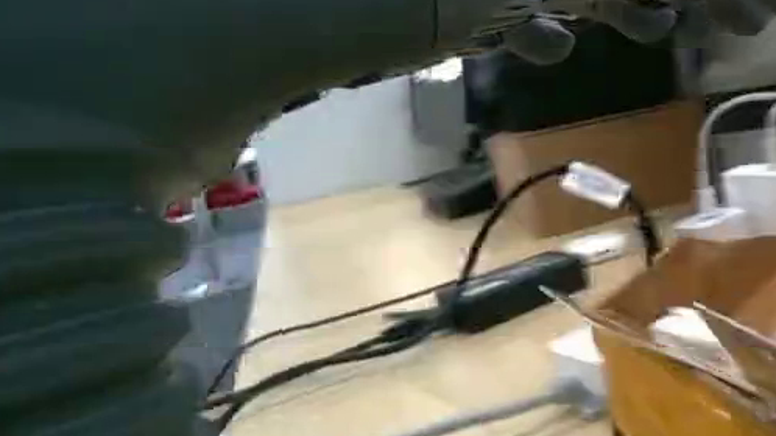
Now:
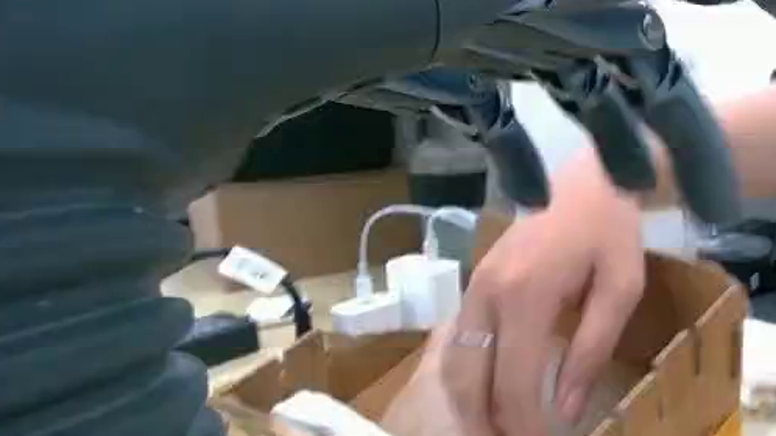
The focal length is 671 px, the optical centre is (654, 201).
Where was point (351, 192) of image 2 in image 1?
[647, 127]
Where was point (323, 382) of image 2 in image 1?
[699, 295]
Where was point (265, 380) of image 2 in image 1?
[640, 294]
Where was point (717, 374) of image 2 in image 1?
out of view
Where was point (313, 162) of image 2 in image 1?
[601, 103]
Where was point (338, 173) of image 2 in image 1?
[625, 112]
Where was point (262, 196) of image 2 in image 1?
[560, 142]
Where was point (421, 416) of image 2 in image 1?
out of view
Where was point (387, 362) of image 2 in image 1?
[759, 274]
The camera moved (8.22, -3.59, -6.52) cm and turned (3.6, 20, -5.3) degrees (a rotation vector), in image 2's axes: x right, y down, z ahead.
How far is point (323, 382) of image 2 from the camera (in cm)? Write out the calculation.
Match in image 1: (699, 295)
Lens distortion: small
Corrected for the turn = (699, 295) rotated by (-3.6, -20, 5.3) degrees = (447, 336)
Shift in x = 447 - 323 = 124 px
Pixels from centre = 447 - 654 = -207 px
Depth = (focal length * move right - pixels from centre * move ahead) / shift = (671 * 8.22 - (-207) * (-6.52)) / 124 = (5515.62 - 1349.64) / 124 = 4165.98 / 124 = 33.6 cm
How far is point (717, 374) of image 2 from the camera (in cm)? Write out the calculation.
Match in image 1: out of view, so can't triangulate
Estimated depth ~ 26.8 cm
